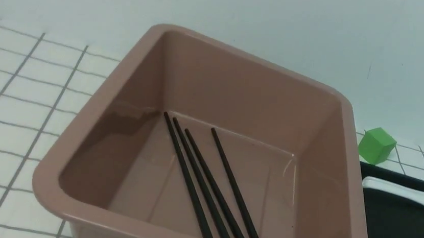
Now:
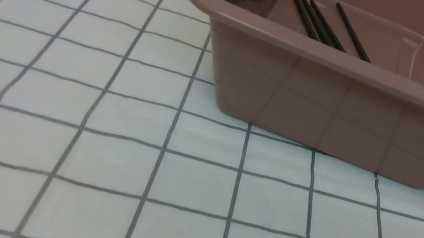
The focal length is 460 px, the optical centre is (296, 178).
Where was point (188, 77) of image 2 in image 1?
[54, 236]
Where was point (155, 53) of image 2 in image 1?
[21, 213]
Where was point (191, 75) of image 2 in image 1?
[57, 233]
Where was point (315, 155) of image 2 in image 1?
out of view
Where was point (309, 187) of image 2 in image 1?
out of view
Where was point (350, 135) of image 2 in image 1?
out of view
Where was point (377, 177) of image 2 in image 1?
out of view
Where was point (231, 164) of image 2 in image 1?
out of view
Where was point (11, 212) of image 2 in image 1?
out of view
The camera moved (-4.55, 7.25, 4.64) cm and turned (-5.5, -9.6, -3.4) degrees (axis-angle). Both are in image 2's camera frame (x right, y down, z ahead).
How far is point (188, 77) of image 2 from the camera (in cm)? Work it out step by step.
Same point in image 1: (54, 236)
Lens distortion: small
Corrected for the turn = (54, 236) rotated by (5.5, 9.6, 3.4) degrees = (145, 178)
Shift in y = 178 − 77 = 101 px
Pixels from centre = 178 − 178 = 0 px
Depth = (focal length × move down − pixels from centre × move ahead) ÷ shift = (460 × 7.25 − 0 × 4.64) ÷ 101 = (3335 − 0) ÷ 101 = 3335 ÷ 101 = 33.0 cm
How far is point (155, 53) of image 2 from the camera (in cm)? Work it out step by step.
Same point in image 1: (21, 213)
Lens distortion: small
Corrected for the turn = (21, 213) rotated by (5.5, 9.6, 3.4) degrees = (117, 155)
Shift in y = 155 − 53 = 102 px
Pixels from centre = 155 − 178 = -23 px
Depth = (focal length × move down − pixels from centre × move ahead) ÷ shift = (460 × 7.25 − (-23) × 4.64) ÷ 102 = (3335 − (-106.72)) ÷ 102 = 3441.72 ÷ 102 = 33.7 cm
